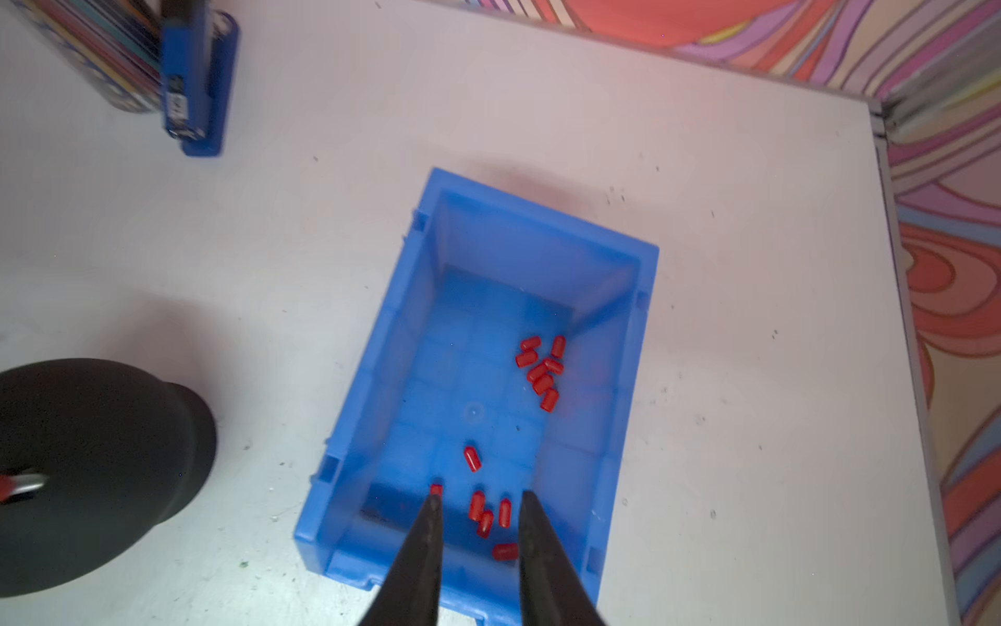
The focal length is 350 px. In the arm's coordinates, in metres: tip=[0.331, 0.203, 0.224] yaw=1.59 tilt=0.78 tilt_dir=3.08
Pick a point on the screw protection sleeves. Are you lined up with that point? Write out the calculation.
Screw protection sleeves: pixel (541, 373)
Where the gripper would land, going straight down: (464, 458)
Gap right in the image: about 0.065 m
Gap up in the image: about 0.066 m
Image right, in the arm's axes = (cos(yaw), sin(yaw)) = (cos(1.59), sin(1.59)) = (-0.019, 1.000)
Image up, in the arm's axes = (-sin(yaw), cos(yaw)) = (-1.000, -0.019)
Move = gap right * image right + gap up * image up = 0.065 * (-0.019, 1.000) + 0.066 * (-1.000, -0.019) = (-0.067, 0.064) m
Target = tip + move = (0.331, 0.203) + (-0.067, 0.064) = (0.264, 0.267) m
Distance to move = sqrt((-0.067)^2 + 0.064^2) = 0.093 m
Lined up (within 0.02 m)? 0.093 >= 0.02, so no
